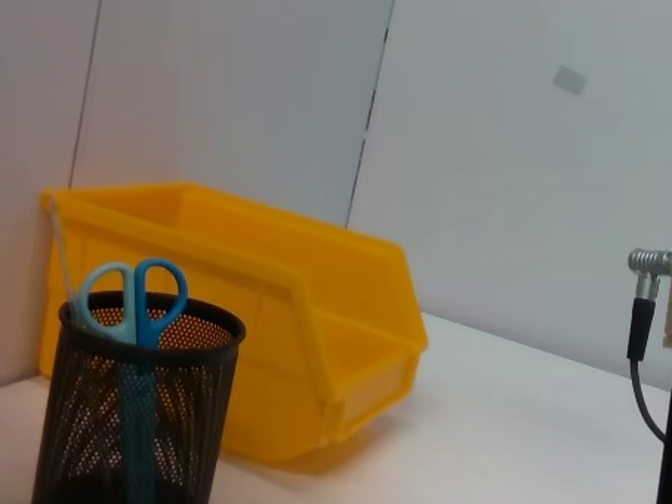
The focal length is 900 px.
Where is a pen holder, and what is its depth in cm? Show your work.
Location: (123, 429)
Endpoints: (46, 409), (221, 435)
Span in pixels = √((221 - 46)² + (435 - 409)²) = 177 px
Physical span ≈ 7.4 cm
Depth = focal length · physical span / span in pixels = 900 · 7.4 / 177 = 37.6 cm
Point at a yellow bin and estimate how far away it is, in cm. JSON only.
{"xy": [265, 325], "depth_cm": 49.4}
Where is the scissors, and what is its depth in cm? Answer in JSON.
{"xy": [128, 306], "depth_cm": 43.5}
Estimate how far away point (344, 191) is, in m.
0.938
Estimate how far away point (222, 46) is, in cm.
67.9
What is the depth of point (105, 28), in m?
0.562
